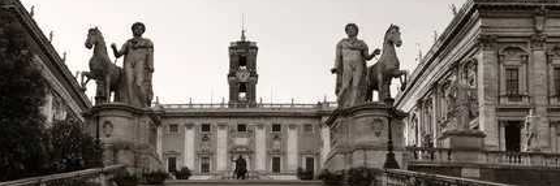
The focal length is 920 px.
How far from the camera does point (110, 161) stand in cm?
2895

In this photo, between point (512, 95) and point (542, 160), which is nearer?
point (542, 160)

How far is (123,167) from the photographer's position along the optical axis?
2808 cm

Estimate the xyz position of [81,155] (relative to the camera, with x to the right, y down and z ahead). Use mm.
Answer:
(-5736, 1807, 26477)

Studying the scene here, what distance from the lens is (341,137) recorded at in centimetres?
3012

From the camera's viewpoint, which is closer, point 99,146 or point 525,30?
point 99,146

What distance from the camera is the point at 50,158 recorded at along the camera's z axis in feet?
83.9

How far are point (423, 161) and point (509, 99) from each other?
25.3 metres

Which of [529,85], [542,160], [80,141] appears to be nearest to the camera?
[80,141]

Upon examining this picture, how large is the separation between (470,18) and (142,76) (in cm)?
3601

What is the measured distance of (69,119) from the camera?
29348 mm

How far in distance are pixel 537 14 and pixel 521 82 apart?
4.44 metres

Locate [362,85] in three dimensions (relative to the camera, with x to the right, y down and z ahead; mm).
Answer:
(2719, -258, 30506)

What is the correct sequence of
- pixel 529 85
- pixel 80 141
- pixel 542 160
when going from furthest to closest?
pixel 529 85 → pixel 542 160 → pixel 80 141

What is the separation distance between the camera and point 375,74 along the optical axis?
29.8 meters

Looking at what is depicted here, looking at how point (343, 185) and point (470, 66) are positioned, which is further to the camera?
point (470, 66)

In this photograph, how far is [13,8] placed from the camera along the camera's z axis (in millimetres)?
55124

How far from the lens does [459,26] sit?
65.5 m

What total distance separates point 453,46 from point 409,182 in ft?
162

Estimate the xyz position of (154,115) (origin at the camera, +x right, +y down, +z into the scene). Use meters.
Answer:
(-4.45, 0.78, 32.52)

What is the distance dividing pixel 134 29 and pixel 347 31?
7.20 metres

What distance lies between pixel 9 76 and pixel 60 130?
159 inches

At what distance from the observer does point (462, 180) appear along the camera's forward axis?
62.3ft
